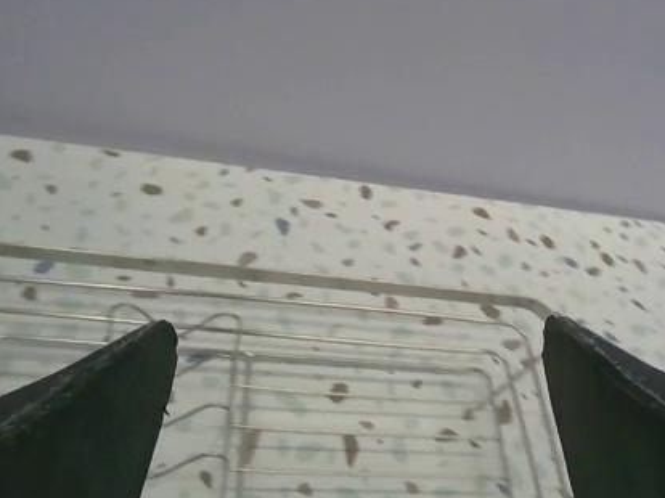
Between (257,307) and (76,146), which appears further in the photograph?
(76,146)

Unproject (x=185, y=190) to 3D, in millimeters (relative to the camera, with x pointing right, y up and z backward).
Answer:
(-135, 55, -595)

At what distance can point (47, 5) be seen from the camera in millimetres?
512

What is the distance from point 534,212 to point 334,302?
0.890 ft

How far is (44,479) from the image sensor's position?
9.7cm

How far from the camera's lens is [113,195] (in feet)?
1.879

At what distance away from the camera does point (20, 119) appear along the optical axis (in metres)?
0.600

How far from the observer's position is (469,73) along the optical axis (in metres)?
0.562

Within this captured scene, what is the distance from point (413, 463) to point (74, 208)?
0.353 metres

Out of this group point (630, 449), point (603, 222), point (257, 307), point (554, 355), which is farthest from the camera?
point (603, 222)

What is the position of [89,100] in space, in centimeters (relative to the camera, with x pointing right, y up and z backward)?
(-21.9, 13.5, -58.4)

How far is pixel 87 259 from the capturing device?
1.726 ft

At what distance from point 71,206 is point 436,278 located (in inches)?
12.95

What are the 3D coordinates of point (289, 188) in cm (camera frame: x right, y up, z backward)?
(-4.1, 6.0, -62.5)

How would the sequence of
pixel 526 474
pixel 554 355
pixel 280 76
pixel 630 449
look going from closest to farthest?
pixel 630 449 < pixel 554 355 < pixel 526 474 < pixel 280 76

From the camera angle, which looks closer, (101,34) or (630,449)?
(630,449)

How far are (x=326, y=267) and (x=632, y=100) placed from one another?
34.2 centimetres

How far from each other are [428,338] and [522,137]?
0.235 meters

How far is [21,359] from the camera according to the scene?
465mm

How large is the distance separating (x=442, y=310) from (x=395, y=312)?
46 mm

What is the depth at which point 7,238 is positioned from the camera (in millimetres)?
523

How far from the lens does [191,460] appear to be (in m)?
0.443

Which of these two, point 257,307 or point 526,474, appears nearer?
point 526,474
